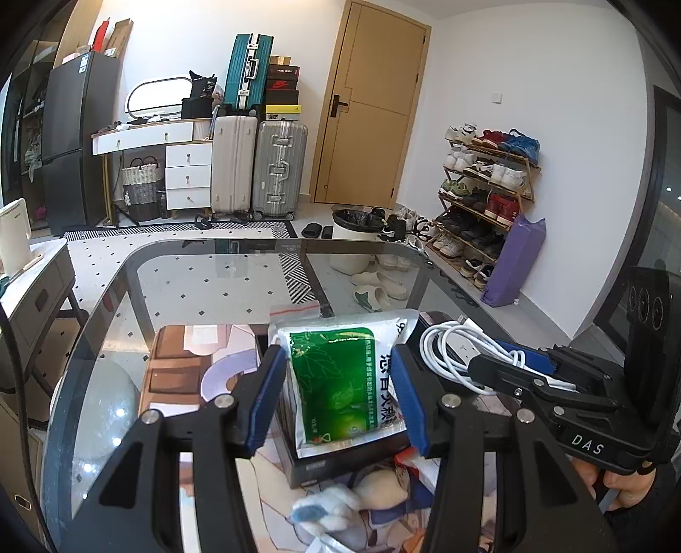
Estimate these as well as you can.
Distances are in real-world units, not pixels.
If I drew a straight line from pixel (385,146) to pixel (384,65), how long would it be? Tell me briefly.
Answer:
0.84 metres or so.
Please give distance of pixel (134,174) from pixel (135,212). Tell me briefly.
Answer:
About 0.31 metres.
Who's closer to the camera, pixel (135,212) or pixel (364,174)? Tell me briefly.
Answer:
Closer: pixel (135,212)
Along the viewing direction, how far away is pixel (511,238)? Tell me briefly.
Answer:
About 1.19 metres from the camera.
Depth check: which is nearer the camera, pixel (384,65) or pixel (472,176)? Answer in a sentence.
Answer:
Pixel (472,176) is the nearer one.
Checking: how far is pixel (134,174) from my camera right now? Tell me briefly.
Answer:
Close to 1.33 metres.
